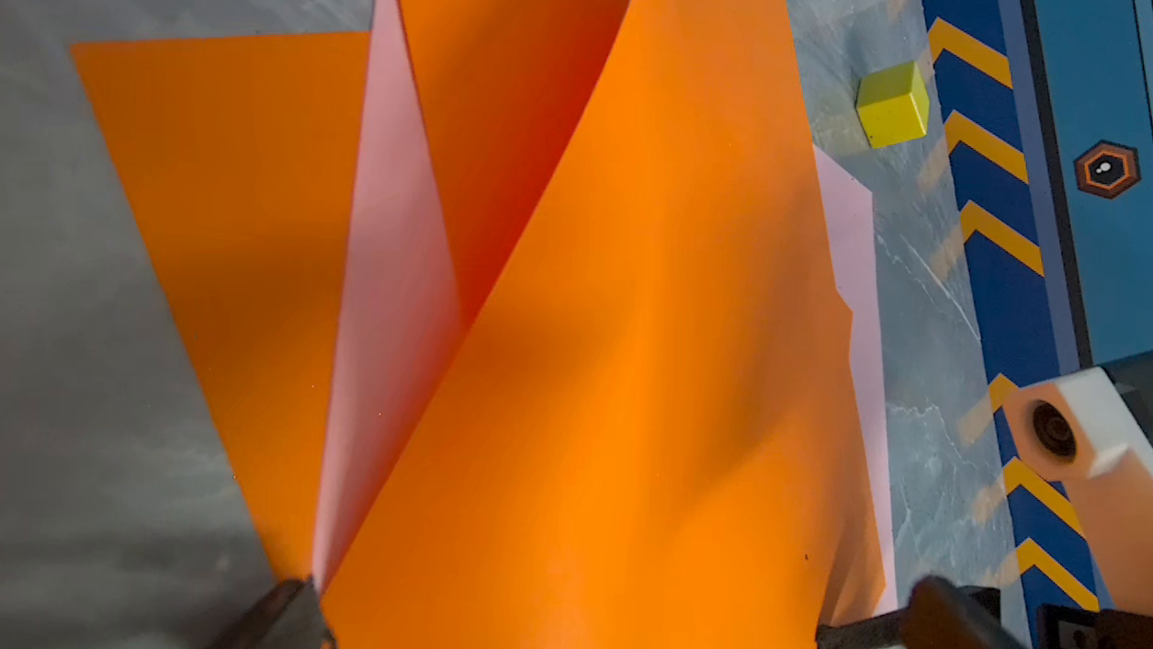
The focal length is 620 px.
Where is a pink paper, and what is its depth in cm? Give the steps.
Position in the image: (400, 327)
Edge pixels: (347, 268), (454, 280)
Span in the image = sqrt((454 - 347)^2 + (280 - 268)^2) = 108 px
Actual span: about 2.1 cm
Distance from the camera = focal length * actual span / span in the image = 620 * 2.1 / 108 = 12.1 cm
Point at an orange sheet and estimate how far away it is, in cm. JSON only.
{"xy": [614, 541], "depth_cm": 15.0}
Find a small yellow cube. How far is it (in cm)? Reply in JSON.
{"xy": [889, 97], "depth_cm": 33.7}
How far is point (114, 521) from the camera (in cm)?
8.1
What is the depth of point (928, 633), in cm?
9.6
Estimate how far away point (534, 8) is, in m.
0.153
